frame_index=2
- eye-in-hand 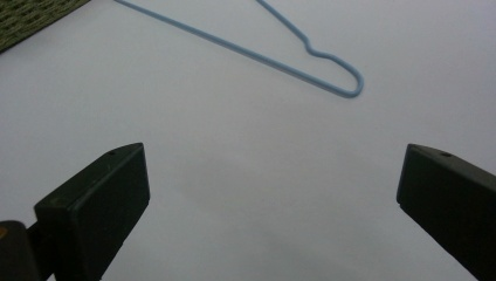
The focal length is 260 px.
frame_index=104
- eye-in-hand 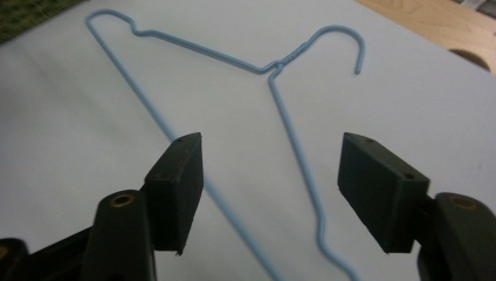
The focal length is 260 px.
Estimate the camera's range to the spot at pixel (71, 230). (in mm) The camera is 187 mm from the spot at pixel (71, 230).
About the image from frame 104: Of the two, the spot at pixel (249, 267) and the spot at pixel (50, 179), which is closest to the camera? The spot at pixel (249, 267), by the look of it.
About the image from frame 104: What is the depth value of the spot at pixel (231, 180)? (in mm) Roughly 195 mm.
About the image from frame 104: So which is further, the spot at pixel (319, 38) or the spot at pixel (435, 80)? The spot at pixel (319, 38) is further away.
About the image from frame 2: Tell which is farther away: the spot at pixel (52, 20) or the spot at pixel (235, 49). The spot at pixel (52, 20) is farther.
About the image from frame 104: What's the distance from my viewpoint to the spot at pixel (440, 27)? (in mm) About 270 mm from the camera.
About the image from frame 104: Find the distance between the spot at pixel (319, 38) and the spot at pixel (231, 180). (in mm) My estimate is 168 mm.
